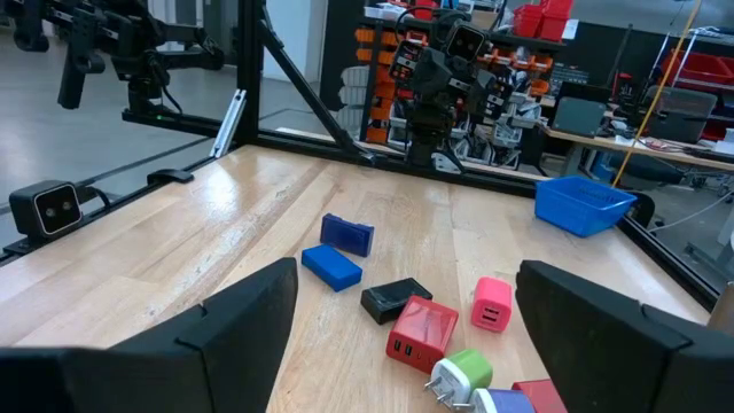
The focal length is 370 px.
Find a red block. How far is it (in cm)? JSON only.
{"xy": [539, 389], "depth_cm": 25.9}
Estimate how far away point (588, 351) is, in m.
0.075
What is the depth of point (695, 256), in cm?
247.1
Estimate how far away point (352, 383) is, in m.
0.274
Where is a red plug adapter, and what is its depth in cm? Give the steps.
Position in the image: (424, 326)
Edge pixels: (408, 364), (435, 303)
Span in pixels = √((435 − 408)² + (364 − 303)²) = 67 px
Real span ≈ 5.7 cm
Depth = focal length × real span ÷ span in pixels = 370 × 5.7 ÷ 67 = 31.5 cm
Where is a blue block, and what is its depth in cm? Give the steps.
Position in the image: (322, 258)
Edge pixels: (321, 278), (340, 255)
Span in pixels = √((340 − 321)² + (278 − 255)²) = 30 px
Real span ≈ 3.2 cm
Depth = focal length × real span ÷ span in pixels = 370 × 3.2 ÷ 30 = 39.5 cm
